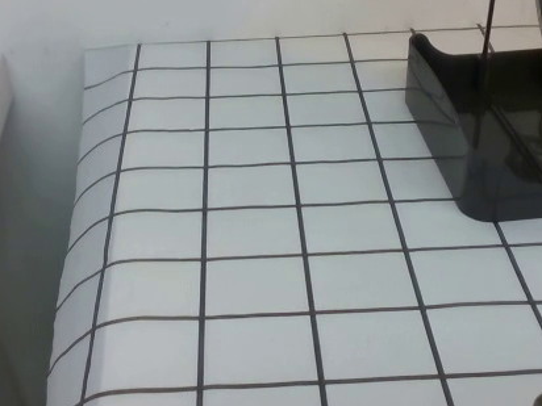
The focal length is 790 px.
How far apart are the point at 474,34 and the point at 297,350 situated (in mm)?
340

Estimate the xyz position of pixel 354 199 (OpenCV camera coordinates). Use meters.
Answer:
(0.046, -0.002, 0.435)

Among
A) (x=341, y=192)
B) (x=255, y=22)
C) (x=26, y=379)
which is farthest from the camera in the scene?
(x=26, y=379)

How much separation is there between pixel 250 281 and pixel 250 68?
0.218m

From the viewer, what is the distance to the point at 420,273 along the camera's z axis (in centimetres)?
38.7

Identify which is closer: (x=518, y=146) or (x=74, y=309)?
(x=74, y=309)

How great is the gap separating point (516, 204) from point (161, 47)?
29.3 centimetres

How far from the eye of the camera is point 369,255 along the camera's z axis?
399 millimetres

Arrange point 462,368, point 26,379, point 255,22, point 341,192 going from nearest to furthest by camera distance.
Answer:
point 462,368
point 341,192
point 255,22
point 26,379

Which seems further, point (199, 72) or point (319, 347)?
point (199, 72)

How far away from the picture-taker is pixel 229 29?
1.934 ft

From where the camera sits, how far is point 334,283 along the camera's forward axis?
1.255 ft

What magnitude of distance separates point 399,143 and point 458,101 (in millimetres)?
81

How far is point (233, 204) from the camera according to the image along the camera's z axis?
0.434 m

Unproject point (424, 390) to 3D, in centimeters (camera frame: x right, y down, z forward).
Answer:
(6.4, 7.9, 32.9)

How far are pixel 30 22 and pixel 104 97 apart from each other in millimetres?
89

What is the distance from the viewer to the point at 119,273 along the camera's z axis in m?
0.391

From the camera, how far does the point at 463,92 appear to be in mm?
540

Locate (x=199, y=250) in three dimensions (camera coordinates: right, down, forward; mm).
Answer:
(-37, 24, 404)

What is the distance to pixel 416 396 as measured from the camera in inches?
12.87

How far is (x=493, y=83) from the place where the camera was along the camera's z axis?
54.3 centimetres

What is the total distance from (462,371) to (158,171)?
0.211 metres

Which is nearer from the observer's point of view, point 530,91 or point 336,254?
point 336,254
